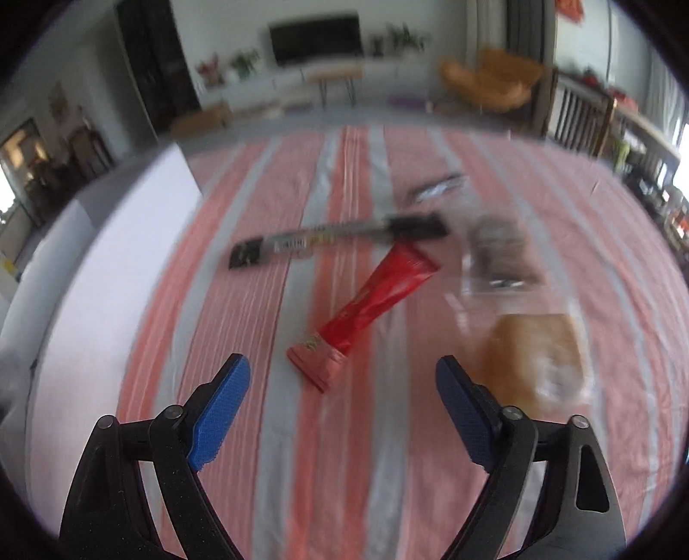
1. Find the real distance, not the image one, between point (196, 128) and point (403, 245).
3067 mm
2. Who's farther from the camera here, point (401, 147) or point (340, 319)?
point (401, 147)
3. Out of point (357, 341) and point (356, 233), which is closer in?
point (357, 341)
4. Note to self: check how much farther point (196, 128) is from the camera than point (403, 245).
1985 mm
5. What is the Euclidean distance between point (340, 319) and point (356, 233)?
119 mm
